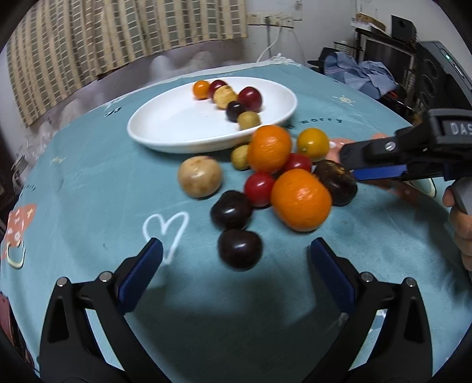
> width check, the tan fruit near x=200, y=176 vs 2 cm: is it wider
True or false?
true
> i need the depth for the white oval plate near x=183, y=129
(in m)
Approximately 0.240 m.
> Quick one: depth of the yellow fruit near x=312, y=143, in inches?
6.5 in.
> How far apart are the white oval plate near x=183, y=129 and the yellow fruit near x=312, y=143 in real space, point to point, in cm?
Best guess: 17.2 cm.
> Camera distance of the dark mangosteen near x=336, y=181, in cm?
13.3 cm or so.
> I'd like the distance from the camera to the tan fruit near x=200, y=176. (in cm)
The depth is 14.6 cm.
